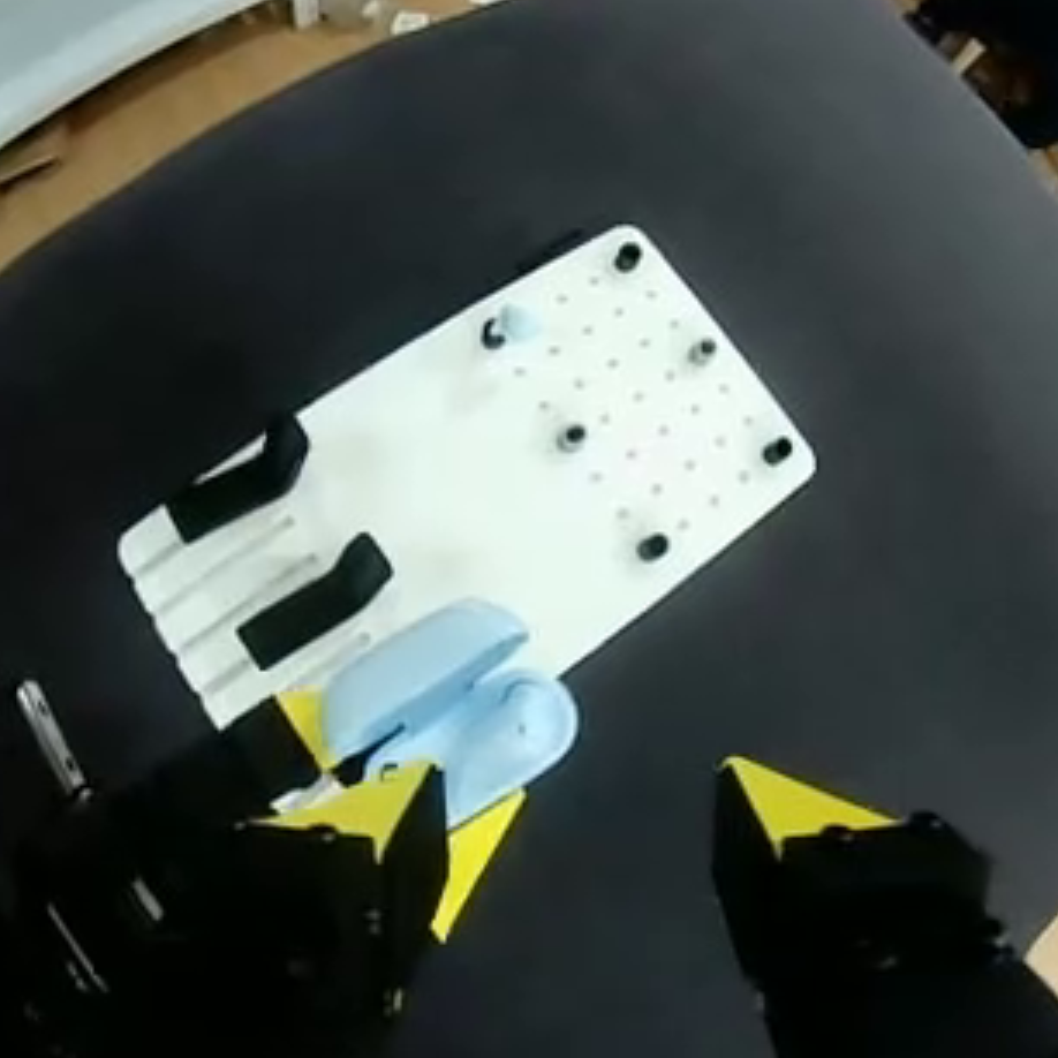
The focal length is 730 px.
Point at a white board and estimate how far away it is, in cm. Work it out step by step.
Location: (433, 454)
Opposite edges: (376, 368), (565, 670)
Apparent size = √((565 - 376)² + (670 - 368)²) = 356 px
Actual size ≈ 15.8 cm
Distance from the camera = focal length × actual size / apparent size = 730 × 15.8 / 356 = 32.4 cm
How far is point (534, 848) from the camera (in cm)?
29.0
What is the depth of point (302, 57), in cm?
118.2
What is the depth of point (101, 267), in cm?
30.0
